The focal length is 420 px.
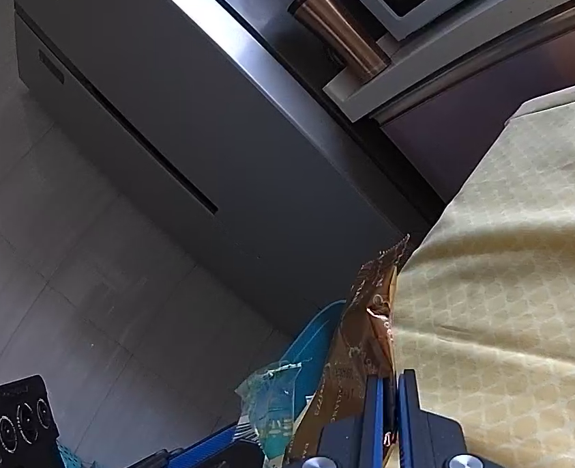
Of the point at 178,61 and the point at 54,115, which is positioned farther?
the point at 54,115

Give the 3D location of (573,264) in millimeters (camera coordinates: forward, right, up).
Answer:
(168, 137, -12)

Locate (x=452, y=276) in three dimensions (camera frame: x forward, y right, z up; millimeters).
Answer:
(246, 103, -26)

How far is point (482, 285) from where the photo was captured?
220mm

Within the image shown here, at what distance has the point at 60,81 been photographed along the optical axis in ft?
3.56

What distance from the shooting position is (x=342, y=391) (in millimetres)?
136

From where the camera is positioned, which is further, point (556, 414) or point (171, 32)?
point (171, 32)

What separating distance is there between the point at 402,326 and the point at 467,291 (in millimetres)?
49

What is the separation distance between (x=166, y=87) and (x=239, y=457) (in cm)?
80.0

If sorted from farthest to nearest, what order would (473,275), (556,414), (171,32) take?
(171,32) → (473,275) → (556,414)

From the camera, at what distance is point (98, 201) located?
1416 millimetres

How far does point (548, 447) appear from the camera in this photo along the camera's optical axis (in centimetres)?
11.7

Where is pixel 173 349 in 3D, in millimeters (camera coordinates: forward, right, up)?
(1435, -423, -396)

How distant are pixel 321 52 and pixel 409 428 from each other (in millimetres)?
773

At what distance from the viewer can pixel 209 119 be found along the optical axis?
2.700 feet

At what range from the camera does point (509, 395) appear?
150 millimetres

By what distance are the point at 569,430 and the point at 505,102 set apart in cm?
52.4

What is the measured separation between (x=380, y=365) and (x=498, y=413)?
0.257ft

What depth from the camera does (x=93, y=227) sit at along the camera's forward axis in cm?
139.5

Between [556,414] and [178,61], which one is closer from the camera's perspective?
[556,414]

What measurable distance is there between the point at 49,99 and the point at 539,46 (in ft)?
4.66

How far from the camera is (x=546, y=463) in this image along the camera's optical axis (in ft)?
0.37

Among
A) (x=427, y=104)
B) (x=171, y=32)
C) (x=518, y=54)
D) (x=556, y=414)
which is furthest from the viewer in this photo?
(x=171, y=32)
